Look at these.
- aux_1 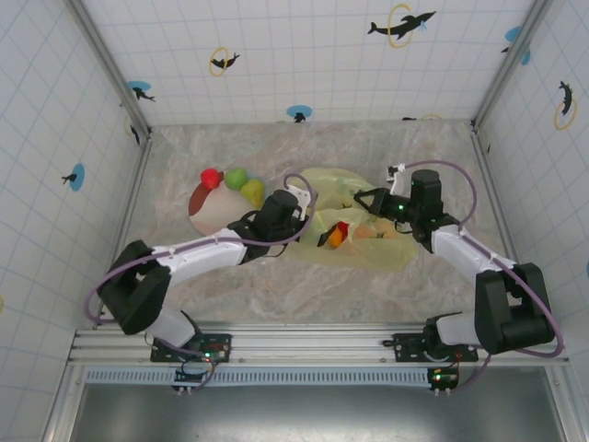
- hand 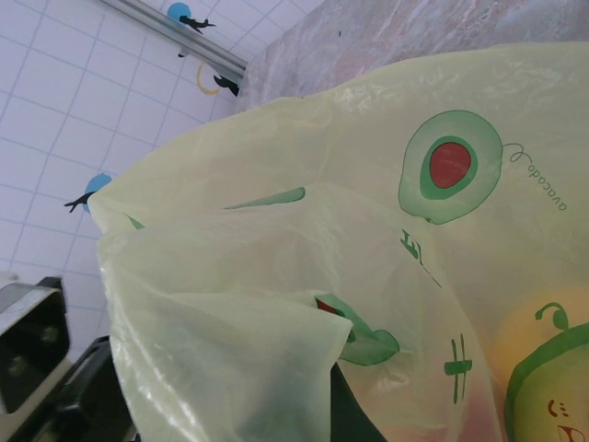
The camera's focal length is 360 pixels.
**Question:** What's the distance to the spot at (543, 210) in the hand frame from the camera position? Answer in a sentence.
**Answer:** The depth of the spot at (543, 210) in the hand frame is 20.6 centimeters.

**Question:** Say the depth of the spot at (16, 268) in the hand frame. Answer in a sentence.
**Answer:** The distance between the lens and the spot at (16, 268) in the hand frame is 64.1 centimeters.

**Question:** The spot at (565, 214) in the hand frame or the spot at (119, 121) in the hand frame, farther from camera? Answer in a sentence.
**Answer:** Of the spot at (565, 214) in the hand frame and the spot at (119, 121) in the hand frame, the one with the larger depth is the spot at (119, 121) in the hand frame.

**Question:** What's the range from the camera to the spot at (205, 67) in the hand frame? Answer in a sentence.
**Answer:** The distance from the camera to the spot at (205, 67) in the hand frame is 81.0 centimeters.

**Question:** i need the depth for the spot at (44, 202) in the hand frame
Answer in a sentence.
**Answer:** The range from the camera to the spot at (44, 202) in the hand frame is 65.9 centimeters.

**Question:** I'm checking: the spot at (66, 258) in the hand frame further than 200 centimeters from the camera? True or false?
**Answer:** false

